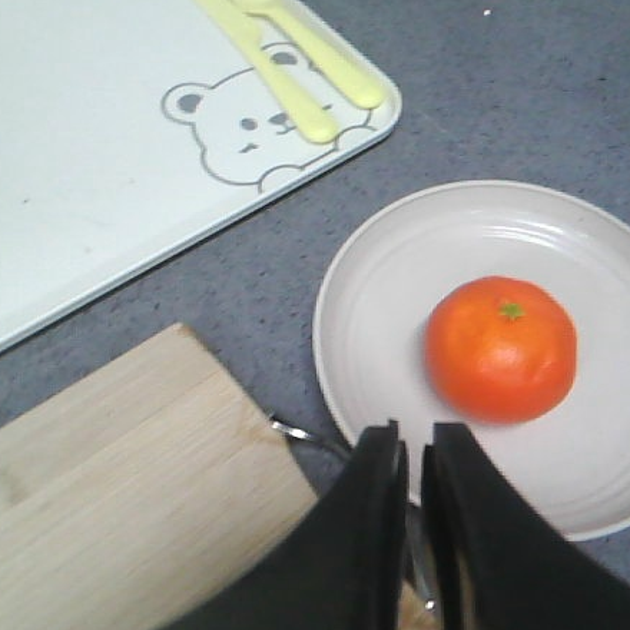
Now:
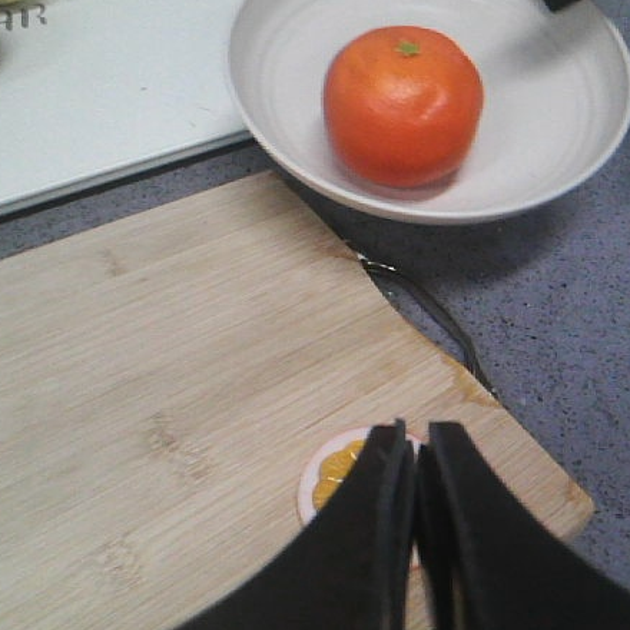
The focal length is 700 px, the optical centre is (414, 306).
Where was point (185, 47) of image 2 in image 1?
[75, 129]
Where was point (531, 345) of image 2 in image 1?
hidden
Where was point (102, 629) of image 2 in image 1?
out of view
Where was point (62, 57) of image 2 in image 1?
out of view
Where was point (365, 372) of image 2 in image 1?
hidden
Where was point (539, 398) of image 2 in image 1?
hidden
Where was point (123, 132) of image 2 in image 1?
[12, 270]
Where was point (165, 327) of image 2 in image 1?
[74, 570]
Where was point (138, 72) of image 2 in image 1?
[22, 175]
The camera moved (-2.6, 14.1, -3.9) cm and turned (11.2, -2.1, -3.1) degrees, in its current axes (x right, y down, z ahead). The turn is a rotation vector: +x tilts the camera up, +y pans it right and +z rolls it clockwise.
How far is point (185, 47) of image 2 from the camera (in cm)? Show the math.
Same point in image 1: (75, 129)
Lens distortion: small
With the camera's turn undone = (75, 129) rotated by (-11.2, 2.1, 3.1) degrees = (122, 255)
Disparity in y = 255 − 47 = 208 px
Pixels from centre = 255 − 306 = -51 px
Depth = (focal length × move down − pixels from centre × move ahead) / disparity = (700 × 14.1 − (-51) × (-3.9)) / 208 = (9870 − 198.9) / 208 = 9671.1 / 208 = 46.5 cm
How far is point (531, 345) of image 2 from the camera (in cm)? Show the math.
Same point in image 1: hidden, so can't triangulate
Depth by eye ≈ 33.8 cm
